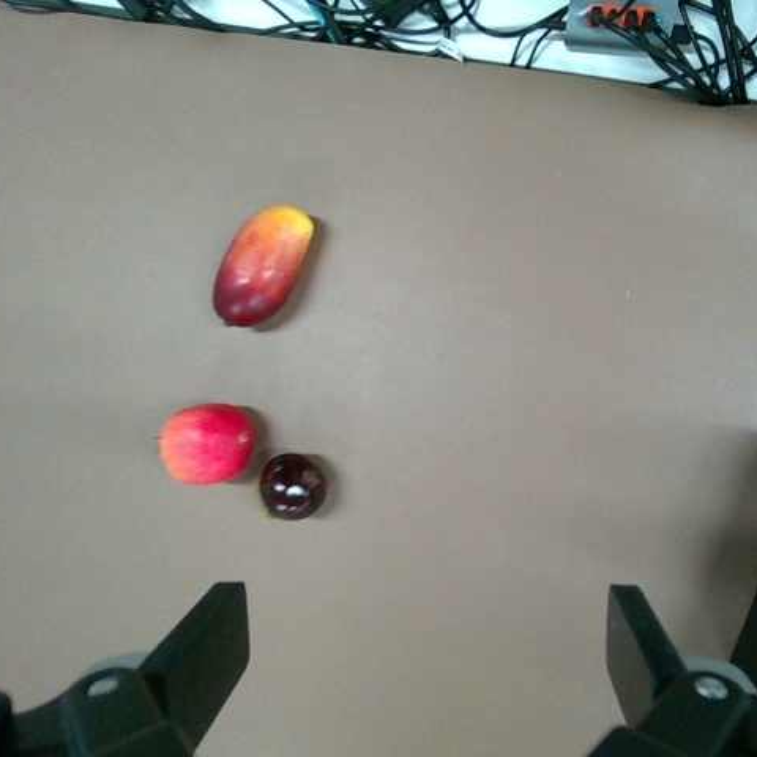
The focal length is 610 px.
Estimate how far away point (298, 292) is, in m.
0.585
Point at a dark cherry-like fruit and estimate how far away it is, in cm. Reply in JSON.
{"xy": [294, 484], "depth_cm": 53.7}
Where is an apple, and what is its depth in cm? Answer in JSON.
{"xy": [205, 440], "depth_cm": 52.7}
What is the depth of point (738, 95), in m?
0.546
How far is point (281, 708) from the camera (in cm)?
59.0
